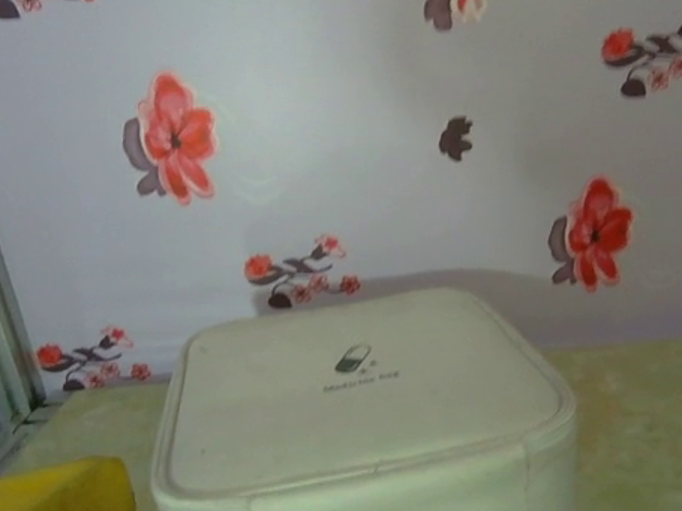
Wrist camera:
I need to move sideways to line up with the white rounded fabric case located at (361, 451), and the move is 1.4 in to the left.
The white rounded fabric case located at (361, 451) lies ahead of the gripper tips, along the gripper axis, by 6.7 in.
